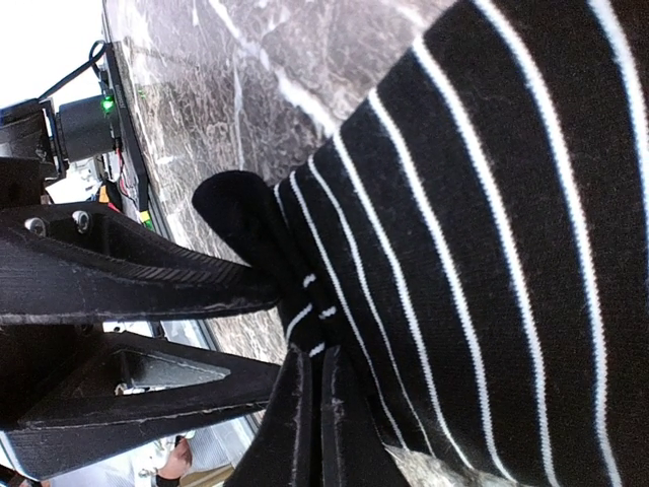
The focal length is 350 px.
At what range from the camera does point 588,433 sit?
0.04m

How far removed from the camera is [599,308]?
0.03m

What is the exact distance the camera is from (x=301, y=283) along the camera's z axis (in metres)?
0.09

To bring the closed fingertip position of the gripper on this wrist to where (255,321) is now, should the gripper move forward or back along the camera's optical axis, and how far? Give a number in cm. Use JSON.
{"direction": "forward", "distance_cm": 6.7}

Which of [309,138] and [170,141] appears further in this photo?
[170,141]

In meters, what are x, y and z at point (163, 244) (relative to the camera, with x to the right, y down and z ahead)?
(-0.043, 0.000, 0.092)

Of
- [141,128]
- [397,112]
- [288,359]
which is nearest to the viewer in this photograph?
[397,112]

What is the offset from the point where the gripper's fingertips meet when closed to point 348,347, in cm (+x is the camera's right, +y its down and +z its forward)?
(0.7, -0.4, 0.3)

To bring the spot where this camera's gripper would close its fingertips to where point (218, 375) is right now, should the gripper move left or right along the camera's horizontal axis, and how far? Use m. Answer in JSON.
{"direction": "left", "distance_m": 0.027}

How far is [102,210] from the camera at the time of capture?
9.7cm

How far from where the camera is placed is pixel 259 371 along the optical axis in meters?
0.09

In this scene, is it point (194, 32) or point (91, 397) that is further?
point (194, 32)

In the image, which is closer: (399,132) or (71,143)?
(399,132)

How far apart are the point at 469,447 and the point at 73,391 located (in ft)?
0.32

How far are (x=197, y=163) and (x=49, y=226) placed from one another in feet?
0.26

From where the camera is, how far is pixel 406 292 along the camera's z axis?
0.06m

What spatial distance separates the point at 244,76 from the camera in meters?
0.09

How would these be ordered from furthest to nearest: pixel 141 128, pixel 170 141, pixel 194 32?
pixel 141 128 > pixel 170 141 > pixel 194 32

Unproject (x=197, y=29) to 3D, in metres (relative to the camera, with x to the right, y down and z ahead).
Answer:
(-0.043, -0.079, 0.106)

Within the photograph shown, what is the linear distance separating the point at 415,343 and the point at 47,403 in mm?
89

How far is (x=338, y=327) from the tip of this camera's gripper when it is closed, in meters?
0.01

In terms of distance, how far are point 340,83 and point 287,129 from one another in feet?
0.07

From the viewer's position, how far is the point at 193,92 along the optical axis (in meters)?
0.13

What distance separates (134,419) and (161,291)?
0.03m

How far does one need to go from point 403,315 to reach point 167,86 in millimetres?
160

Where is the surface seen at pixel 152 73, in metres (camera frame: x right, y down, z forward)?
(-0.096, -0.101, 0.174)

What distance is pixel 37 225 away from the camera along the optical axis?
0.08m
